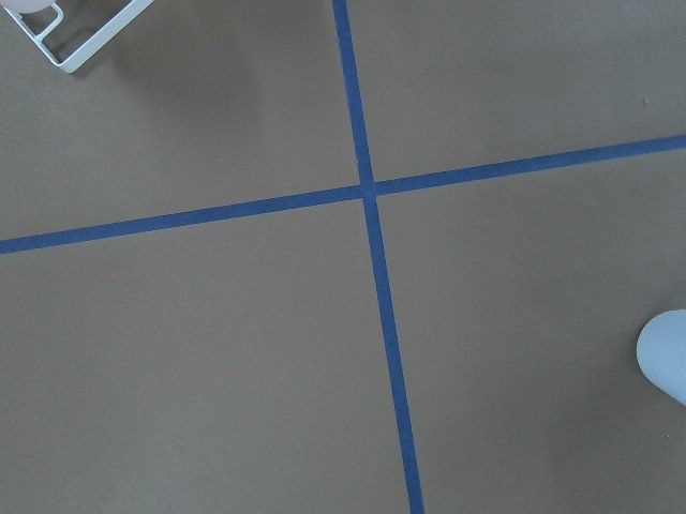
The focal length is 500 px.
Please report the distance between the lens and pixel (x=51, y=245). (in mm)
367 mm, roughly.
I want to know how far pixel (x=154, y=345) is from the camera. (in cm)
Approximately 36.6 cm.
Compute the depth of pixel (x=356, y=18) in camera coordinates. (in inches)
14.2 in from the camera.
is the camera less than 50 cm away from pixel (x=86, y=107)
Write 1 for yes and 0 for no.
1
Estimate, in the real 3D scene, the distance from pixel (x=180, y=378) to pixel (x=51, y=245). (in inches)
It's about 5.4 in.
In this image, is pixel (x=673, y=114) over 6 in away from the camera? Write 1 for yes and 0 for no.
1
